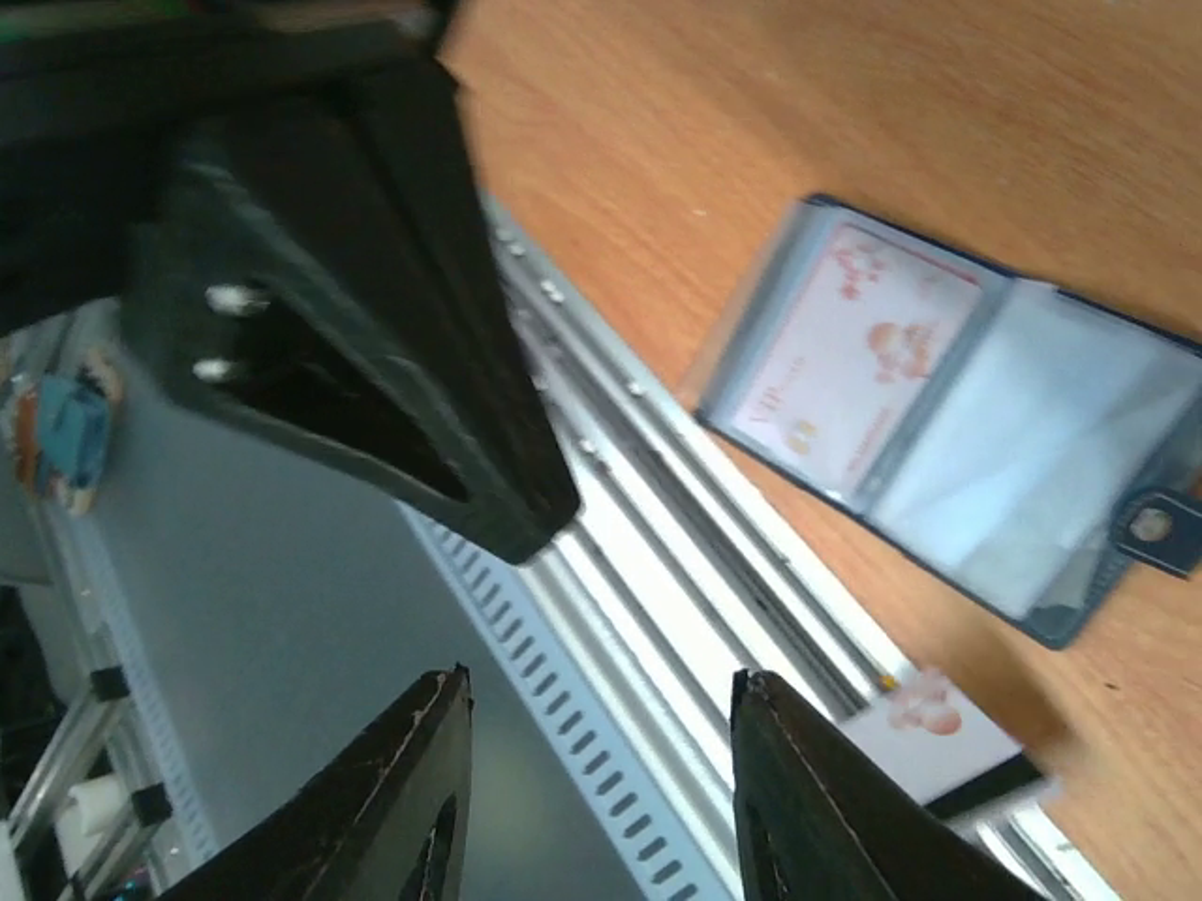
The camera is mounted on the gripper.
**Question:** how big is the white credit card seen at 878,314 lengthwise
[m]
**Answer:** 0.088 m

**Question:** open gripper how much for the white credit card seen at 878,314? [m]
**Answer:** 0.055 m

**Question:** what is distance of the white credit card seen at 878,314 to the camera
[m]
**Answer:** 0.262 m

